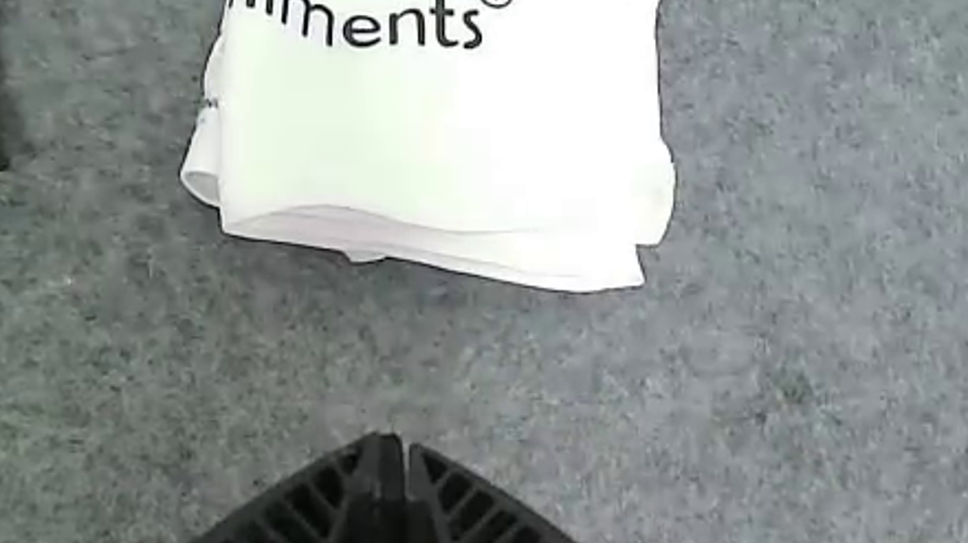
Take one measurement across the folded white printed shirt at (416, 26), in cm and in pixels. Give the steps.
True size ≈ 14.1 cm
Edge pixels: (225, 0), (658, 60)
Size in the image = √((658 − 225)² + (60 − 0)²) = 437 px
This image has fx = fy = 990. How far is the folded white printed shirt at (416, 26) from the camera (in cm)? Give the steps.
Distance from the camera = focal length × true size / size in the image = 990 × 14.1 / 437 = 31.9 cm
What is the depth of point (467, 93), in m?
0.304
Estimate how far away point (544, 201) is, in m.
0.302
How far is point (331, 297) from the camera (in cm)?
30.3
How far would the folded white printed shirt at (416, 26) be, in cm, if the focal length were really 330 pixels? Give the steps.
Distance from the camera = focal length × true size / size in the image = 330 × 14.1 / 437 = 10.6 cm
